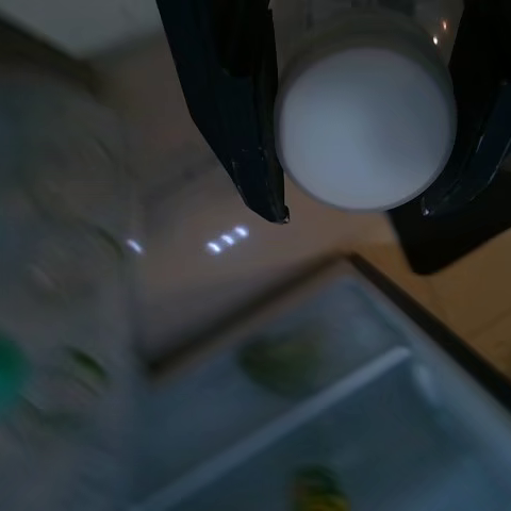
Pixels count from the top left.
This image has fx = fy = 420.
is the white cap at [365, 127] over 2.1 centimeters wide yes
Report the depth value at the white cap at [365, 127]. 7.6 centimeters
